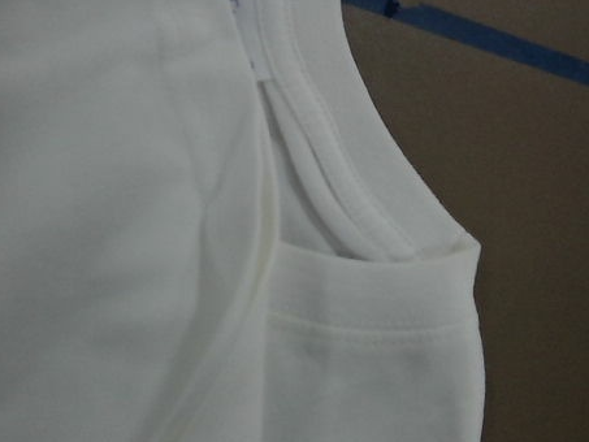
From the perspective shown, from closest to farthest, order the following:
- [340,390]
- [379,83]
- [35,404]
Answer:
[35,404]
[340,390]
[379,83]

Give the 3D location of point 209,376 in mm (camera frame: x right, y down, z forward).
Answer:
(-21, 40, 158)

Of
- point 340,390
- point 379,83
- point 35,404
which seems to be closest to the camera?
point 35,404

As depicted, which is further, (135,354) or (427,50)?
(427,50)

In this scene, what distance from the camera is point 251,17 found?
181 mm

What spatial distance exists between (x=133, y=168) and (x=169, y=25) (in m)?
0.043

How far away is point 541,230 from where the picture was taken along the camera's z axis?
20.5 centimetres

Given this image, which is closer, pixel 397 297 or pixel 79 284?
pixel 79 284

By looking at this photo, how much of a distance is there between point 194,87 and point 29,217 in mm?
54

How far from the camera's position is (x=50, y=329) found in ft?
0.488

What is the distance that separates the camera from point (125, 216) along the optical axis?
0.516 feet

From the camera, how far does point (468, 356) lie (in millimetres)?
180

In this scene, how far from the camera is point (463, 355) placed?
17.9cm

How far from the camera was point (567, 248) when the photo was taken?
0.207 m

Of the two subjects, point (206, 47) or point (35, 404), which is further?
point (206, 47)

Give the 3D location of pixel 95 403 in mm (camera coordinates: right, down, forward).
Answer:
(-47, 43, 150)

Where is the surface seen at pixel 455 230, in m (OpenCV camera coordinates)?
(0.051, 0.003, 0.188)

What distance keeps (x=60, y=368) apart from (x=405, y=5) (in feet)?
0.502

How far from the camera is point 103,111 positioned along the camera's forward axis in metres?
0.161

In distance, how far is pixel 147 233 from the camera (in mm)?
158

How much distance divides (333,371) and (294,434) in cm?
1.9

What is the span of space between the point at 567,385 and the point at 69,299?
15.7 cm

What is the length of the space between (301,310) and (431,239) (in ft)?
0.157
